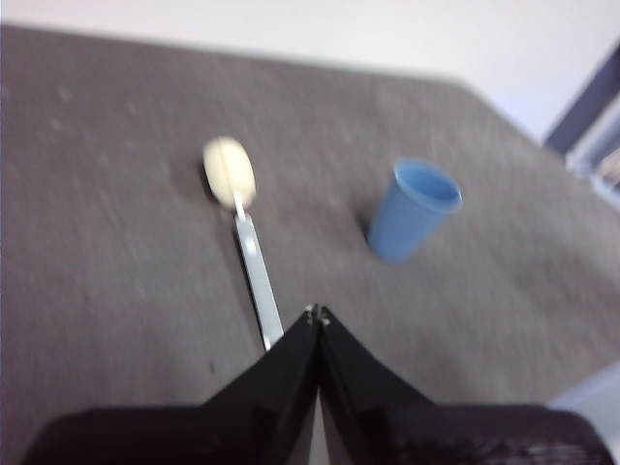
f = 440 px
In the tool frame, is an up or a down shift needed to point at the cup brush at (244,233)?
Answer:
Down.
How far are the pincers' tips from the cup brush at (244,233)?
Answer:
343 mm.
